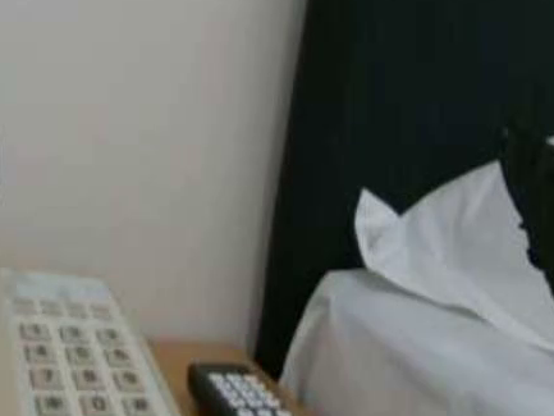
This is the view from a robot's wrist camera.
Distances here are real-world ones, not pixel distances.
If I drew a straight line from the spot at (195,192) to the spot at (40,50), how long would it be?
17.4 cm
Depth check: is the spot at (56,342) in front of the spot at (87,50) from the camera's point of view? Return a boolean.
true
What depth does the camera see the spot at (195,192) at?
58.8 cm
